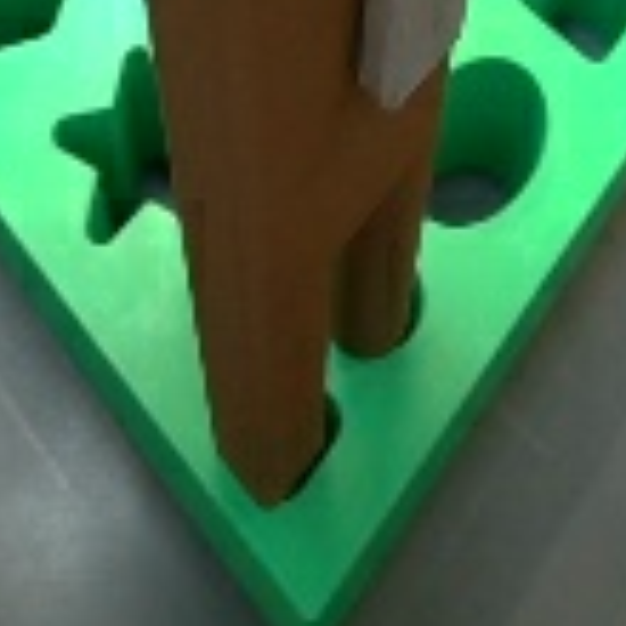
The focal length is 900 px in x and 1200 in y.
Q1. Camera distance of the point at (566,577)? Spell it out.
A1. Twenty-nine centimetres

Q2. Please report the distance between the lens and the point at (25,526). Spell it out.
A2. Twenty-nine centimetres

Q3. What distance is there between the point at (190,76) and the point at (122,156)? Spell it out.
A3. Eighteen centimetres

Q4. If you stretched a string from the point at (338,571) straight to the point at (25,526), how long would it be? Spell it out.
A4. Eleven centimetres

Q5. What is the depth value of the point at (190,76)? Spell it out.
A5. Thirteen centimetres

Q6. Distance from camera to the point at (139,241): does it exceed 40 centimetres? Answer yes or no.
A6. No

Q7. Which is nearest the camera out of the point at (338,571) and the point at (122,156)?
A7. The point at (338,571)

